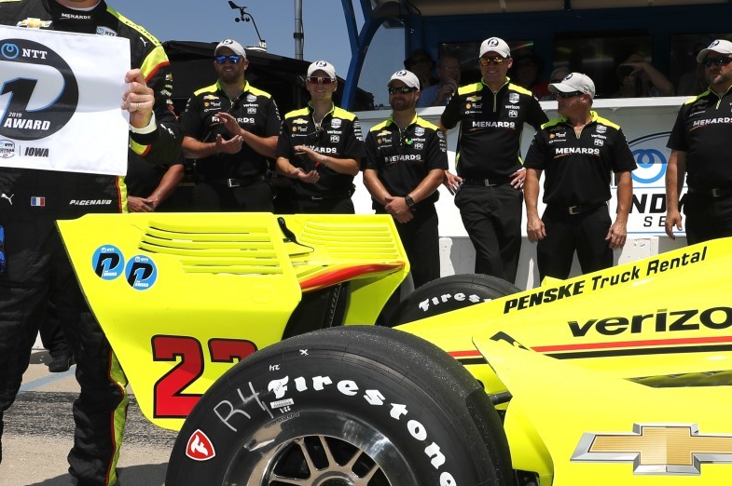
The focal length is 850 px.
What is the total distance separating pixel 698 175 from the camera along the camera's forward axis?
16.4ft

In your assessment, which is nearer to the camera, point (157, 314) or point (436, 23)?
point (157, 314)

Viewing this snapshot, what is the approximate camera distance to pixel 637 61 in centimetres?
1083

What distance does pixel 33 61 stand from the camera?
2705mm

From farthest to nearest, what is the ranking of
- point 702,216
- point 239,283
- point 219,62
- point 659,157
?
point 659,157 > point 219,62 > point 702,216 > point 239,283

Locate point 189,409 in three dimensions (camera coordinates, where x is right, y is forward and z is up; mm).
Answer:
(-553, 2679, -521)

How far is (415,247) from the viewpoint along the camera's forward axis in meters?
5.96

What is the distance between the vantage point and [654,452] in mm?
1725

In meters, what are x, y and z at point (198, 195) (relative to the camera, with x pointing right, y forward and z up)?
(-1.21, 6.12, 0.34)

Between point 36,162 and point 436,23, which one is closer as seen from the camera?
point 36,162

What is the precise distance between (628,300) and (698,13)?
10.7 metres

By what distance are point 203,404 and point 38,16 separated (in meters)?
1.59

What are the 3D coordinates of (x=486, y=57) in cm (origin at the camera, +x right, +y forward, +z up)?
(82, 572, 127)

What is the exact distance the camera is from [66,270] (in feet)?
9.07

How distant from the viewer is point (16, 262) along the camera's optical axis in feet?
8.76

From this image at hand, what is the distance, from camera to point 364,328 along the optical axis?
2.09 m

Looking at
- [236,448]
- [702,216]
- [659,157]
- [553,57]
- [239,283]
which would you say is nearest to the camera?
[236,448]

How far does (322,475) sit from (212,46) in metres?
8.18

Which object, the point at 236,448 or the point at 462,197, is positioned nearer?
the point at 236,448

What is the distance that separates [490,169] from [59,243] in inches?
138

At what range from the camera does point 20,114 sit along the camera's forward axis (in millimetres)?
2684

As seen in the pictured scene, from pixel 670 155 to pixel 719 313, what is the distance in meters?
3.17

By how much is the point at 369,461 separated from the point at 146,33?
1789 mm
